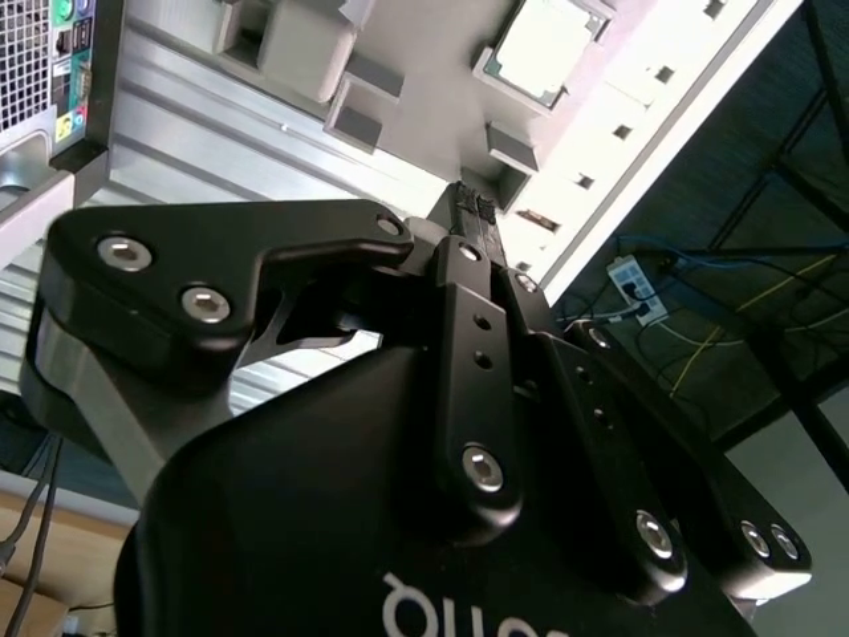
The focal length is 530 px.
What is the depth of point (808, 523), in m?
1.421
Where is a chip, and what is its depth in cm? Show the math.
Location: (548, 47)
Edge pixels: (510, 26), (573, 65)
Size in the image = sqrt((573 - 510)^2 + (65 - 26)^2) = 74 px
Real size ≈ 4.2 cm
Distance = focal length * real size / size in the image = 530 * 4.2 / 74 = 30.1 cm
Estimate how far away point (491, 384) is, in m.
0.087
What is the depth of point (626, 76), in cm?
32.1
